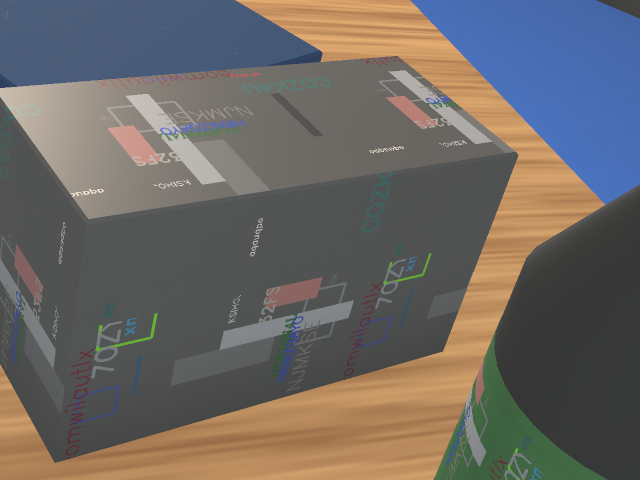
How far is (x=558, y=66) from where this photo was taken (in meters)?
2.529

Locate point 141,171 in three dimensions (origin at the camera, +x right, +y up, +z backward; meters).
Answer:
(-0.043, 0.016, -0.261)

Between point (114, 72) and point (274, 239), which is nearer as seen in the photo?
point (274, 239)

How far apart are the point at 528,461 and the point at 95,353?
0.378 ft

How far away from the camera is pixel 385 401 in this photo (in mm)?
332

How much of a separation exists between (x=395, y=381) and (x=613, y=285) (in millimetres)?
161

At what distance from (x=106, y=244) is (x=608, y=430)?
4.70 inches

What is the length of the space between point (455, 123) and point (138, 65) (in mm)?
114

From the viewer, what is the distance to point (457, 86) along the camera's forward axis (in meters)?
0.532

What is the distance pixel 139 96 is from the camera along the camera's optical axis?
0.953 feet

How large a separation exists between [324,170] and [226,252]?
0.111ft

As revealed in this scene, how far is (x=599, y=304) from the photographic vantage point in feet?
0.614

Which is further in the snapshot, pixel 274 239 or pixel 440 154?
pixel 440 154

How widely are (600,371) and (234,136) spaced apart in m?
0.132

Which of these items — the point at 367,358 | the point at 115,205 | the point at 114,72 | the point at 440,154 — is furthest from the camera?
the point at 114,72

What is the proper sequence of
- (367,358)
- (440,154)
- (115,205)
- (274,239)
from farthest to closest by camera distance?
(367,358), (440,154), (274,239), (115,205)

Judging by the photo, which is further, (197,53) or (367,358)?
(197,53)

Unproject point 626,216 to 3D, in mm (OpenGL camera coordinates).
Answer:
(54, 4, -192)

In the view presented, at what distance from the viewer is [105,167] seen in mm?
259

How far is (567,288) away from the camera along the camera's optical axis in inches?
7.60

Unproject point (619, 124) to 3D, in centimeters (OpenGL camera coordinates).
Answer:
(64.4, 24.8, -234.1)

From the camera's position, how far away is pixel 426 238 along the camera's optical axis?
1.031 feet

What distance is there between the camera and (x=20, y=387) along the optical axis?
0.968ft
